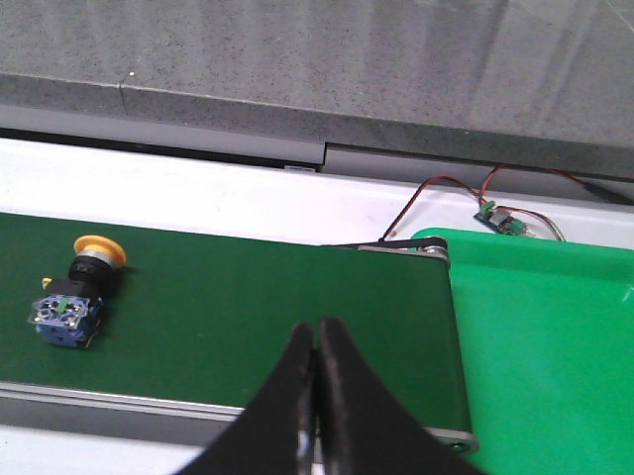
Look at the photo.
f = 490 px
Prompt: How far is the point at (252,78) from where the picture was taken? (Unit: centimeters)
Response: 56.0cm

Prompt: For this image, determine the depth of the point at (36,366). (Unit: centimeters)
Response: 32.0cm

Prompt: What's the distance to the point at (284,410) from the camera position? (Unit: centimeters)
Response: 7.5cm

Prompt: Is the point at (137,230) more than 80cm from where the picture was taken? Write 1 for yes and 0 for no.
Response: 0

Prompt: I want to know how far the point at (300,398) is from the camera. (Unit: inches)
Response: 3.1in

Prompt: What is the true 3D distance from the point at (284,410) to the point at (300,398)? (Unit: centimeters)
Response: 0.5cm

